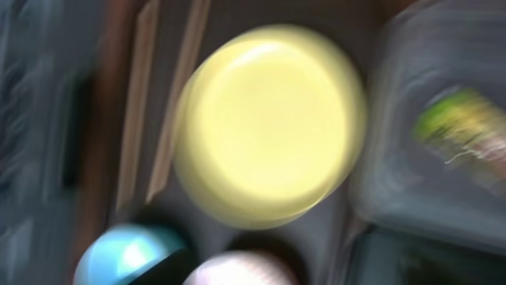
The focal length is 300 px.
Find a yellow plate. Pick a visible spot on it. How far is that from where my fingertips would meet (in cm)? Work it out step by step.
Where the fingertips would meet: at (288, 272), depth ≈ 9.5 cm
Yellow plate: at (272, 104), depth ≈ 30.5 cm
Ahead = object depth − fingertip depth = 30.5 − 9.5 = 21.0 cm
Right of the fingertips ≈ -1.7 cm
Down from the fingertips ≈ -9.5 cm
Total distance = √(ahead² + right² + down²) = √(21.0² + (-1.7)² + (-9.5)²) = 23.1 cm
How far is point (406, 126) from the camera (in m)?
0.264
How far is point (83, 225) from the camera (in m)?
0.393
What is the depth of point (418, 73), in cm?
26.1
